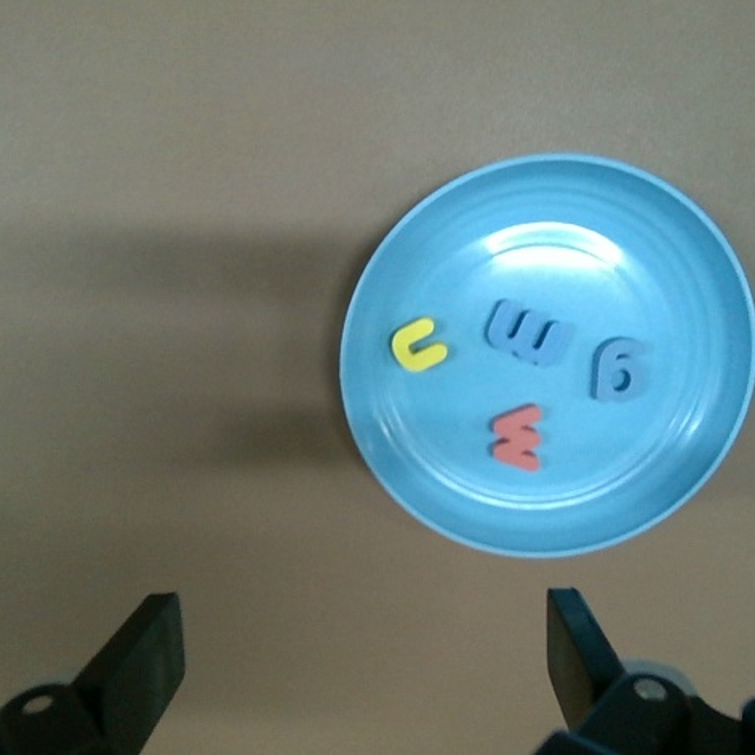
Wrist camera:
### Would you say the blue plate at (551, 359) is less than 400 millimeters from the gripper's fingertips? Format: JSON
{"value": true}

